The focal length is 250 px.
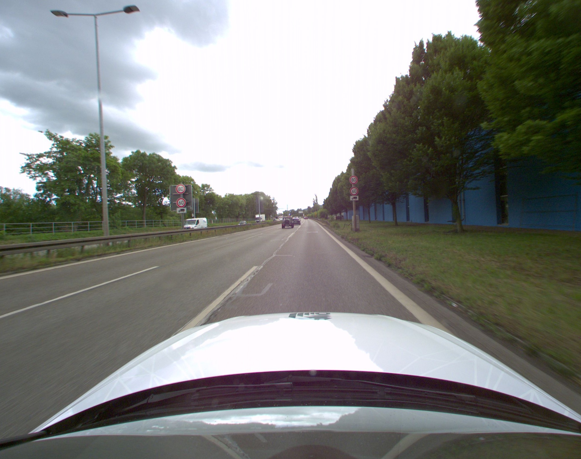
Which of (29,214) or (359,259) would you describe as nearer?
(359,259)

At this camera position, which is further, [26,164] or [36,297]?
[26,164]

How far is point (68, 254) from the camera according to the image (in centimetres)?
1036

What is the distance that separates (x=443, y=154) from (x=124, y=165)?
152 ft

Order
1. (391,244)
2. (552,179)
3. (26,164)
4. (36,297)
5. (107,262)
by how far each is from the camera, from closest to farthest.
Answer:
(36,297) < (107,262) < (391,244) < (552,179) < (26,164)

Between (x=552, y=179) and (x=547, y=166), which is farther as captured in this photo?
(x=552, y=179)

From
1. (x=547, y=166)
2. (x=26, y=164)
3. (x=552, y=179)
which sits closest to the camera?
(x=547, y=166)

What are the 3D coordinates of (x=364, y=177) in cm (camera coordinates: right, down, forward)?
(809, -565, 2695)

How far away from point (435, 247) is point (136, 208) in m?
54.2

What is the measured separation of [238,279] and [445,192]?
15.5 metres

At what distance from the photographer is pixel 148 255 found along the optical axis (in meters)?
11.3

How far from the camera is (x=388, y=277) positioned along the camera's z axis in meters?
6.35

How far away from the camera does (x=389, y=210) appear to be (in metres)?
47.4

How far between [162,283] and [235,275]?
169 centimetres

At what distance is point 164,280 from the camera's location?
21.5ft

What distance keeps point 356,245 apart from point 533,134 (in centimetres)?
896

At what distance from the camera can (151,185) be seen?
43.6 m

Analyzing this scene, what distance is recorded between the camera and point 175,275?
23.7 feet

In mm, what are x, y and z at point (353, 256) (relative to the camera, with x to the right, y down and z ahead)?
(2497, 1025, 9798)

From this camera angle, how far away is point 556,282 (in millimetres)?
4593

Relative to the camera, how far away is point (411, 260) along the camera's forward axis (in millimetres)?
7614

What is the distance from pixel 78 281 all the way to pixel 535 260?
465 inches

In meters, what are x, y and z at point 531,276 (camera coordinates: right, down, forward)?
(5.06, 0.98, 5.05)
